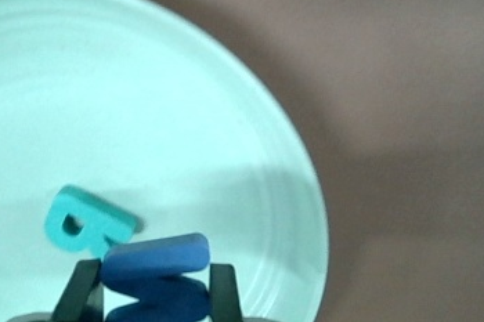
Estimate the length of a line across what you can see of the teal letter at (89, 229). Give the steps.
Actual size ≈ 2.4 cm
Edges: (78, 252), (105, 199)
Size in the image = sqrt((105 - 78)^2 + (252 - 199)^2) = 59 px
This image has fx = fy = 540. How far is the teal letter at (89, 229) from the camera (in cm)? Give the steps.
Depth = focal length * actual size / size in the image = 540 * 2.4 / 59 = 22.0 cm
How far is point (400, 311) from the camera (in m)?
0.219
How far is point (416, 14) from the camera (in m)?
0.181
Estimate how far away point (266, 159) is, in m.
0.196
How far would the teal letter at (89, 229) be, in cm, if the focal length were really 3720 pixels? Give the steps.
Depth = focal length * actual size / size in the image = 3720 * 2.4 / 59 = 151.3 cm
